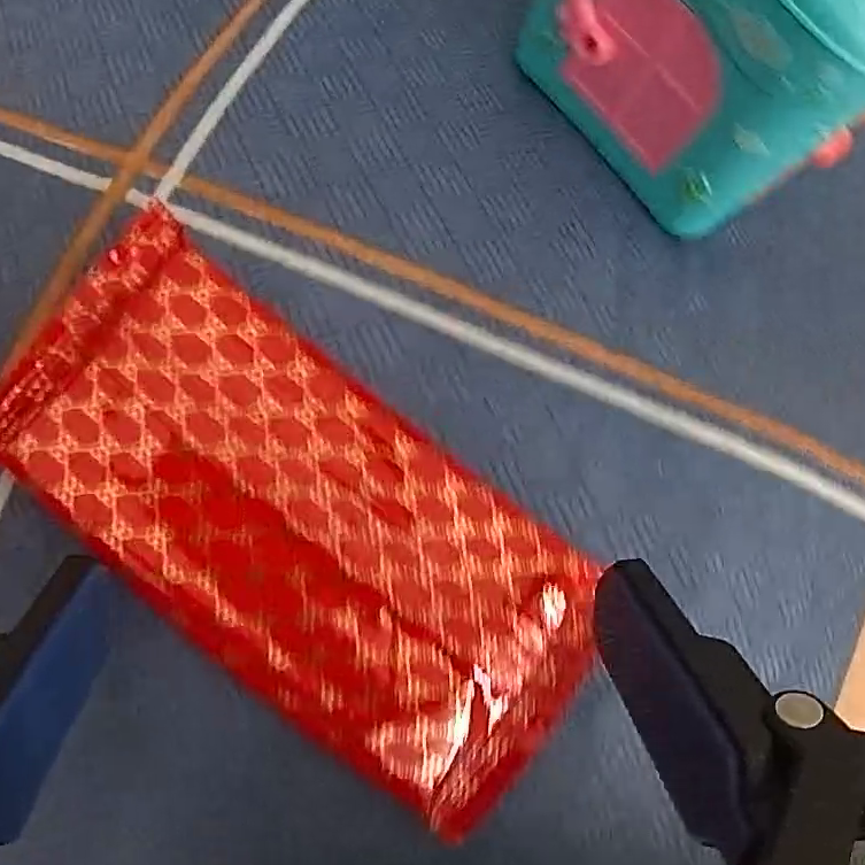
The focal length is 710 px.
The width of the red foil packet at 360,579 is 5.3 cm.
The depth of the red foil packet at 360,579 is 11.7 cm.
